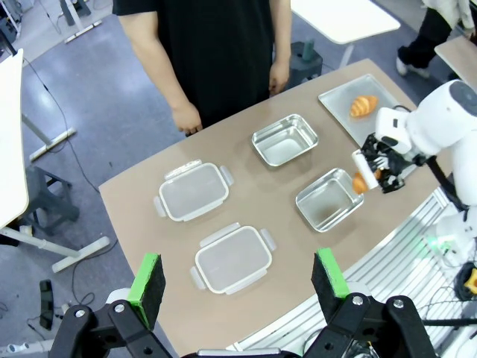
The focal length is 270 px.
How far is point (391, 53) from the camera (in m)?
2.267
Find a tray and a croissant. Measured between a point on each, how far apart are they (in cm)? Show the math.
Tray: pixel (291, 137), depth ≈ 85.3 cm
Croissant: pixel (363, 104), depth ≈ 85.5 cm
Gap across the image ≈ 29.8 cm
Depth gap = 85.5 − 85.3 = 0.2 cm
Straight-line distance = √(gap across the image² + depth gap²) = √(29.8² + 0.2²) = 29.8 cm
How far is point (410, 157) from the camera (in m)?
0.423
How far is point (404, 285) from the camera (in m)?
0.790
